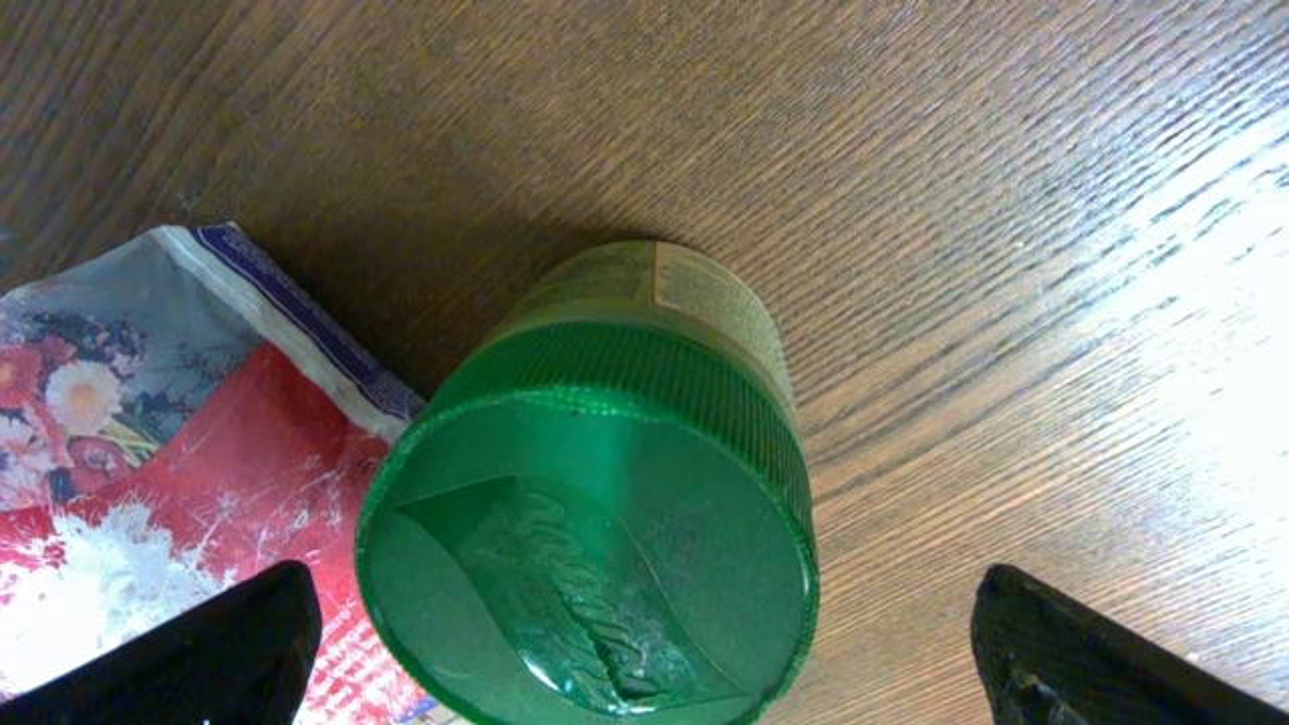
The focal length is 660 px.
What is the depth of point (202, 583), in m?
0.13
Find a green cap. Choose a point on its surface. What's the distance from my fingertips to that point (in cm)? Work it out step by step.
Where the fingertips would meet: pixel (637, 600), depth ≈ 9.5 cm
Green cap: pixel (560, 474), depth ≈ 8.3 cm
Ahead = object depth - fingertip depth = 8.3 - 9.5 = -1.2 cm
Right of the fingertips ≈ -1.0 cm
Down from the fingertips ≈ -2.0 cm
Distance = √(ahead² + right² + down²) = √((-1.2)² + (-1.0)² + (-2.0)²) = 2.5 cm
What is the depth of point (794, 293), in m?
0.15
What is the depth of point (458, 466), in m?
0.08
